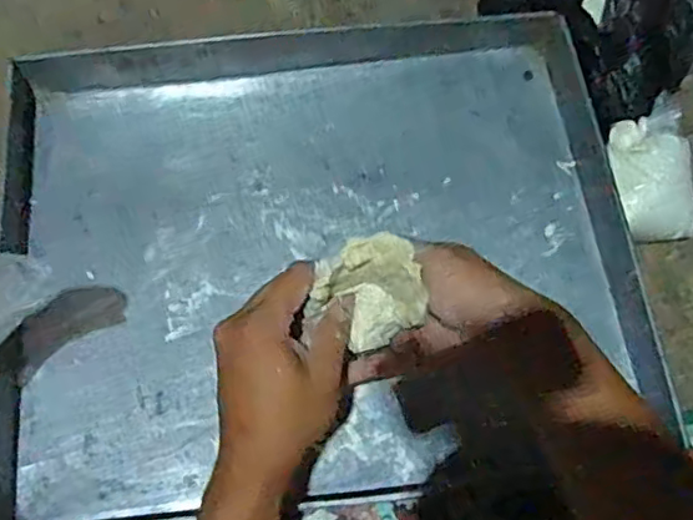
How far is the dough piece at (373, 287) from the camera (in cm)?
43.4
